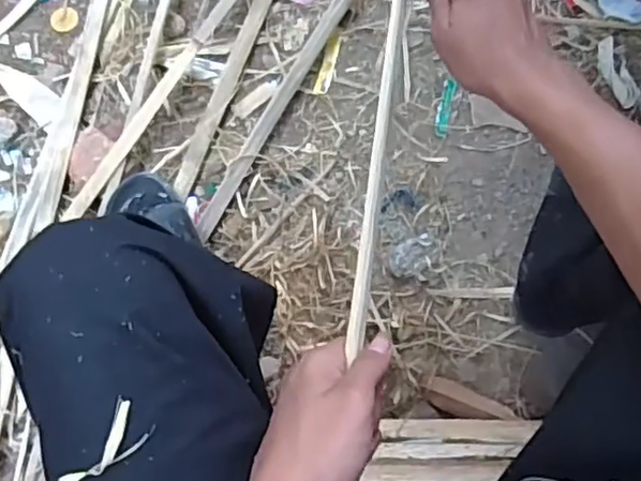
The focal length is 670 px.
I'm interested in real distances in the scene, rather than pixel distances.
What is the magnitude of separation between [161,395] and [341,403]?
3.84 inches

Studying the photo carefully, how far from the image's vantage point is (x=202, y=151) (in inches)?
33.95

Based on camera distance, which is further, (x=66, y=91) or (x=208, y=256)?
(x=66, y=91)

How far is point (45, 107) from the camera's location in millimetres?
882

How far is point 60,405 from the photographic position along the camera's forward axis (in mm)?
360

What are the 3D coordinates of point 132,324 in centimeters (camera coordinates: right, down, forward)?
(-9.9, 4.4, 35.4)

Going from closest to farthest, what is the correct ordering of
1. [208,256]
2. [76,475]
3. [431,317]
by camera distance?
1. [76,475]
2. [208,256]
3. [431,317]

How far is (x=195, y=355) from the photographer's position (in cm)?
37.7

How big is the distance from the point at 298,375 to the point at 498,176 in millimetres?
547

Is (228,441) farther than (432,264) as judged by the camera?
No

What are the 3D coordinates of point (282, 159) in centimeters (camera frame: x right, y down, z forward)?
(-5.0, -10.6, 86.5)

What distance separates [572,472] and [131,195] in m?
0.591

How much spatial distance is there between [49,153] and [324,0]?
41.5cm

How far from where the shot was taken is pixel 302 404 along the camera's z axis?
37.9 cm

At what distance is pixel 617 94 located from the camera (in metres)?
0.850

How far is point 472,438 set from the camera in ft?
2.302

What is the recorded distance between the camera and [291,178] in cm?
86.4

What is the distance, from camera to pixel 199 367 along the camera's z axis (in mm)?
375

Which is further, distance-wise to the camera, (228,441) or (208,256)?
(208,256)

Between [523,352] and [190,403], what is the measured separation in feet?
1.838

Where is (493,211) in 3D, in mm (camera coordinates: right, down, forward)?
(220, -38, 861)

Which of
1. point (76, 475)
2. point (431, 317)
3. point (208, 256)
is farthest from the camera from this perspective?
point (431, 317)

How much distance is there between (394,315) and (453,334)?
7.6 centimetres
